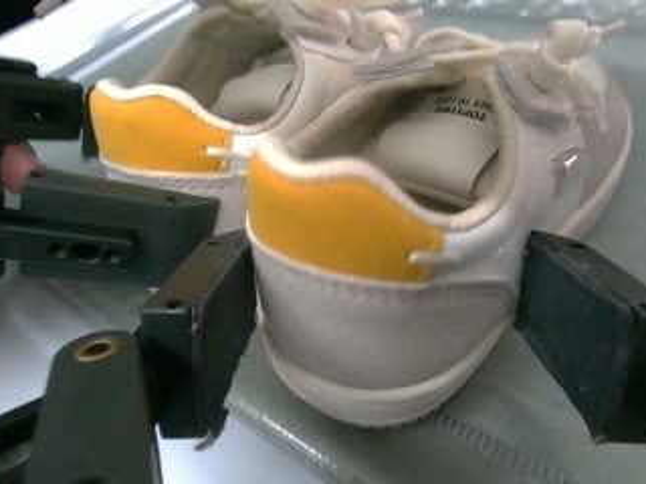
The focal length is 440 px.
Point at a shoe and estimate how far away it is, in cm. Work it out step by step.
Location: (465, 154)
Endpoints: (329, 110), (522, 266)
Size in the image = sqrt((522 - 329)**2 + (266 - 110)**2) = 248 px
Real size ~ 5.3 cm
Depth = focal length * real size / size in the image = 440 * 5.3 / 248 = 9.4 cm
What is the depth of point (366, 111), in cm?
9.8
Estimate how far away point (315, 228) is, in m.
0.073
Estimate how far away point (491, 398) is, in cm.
11.4
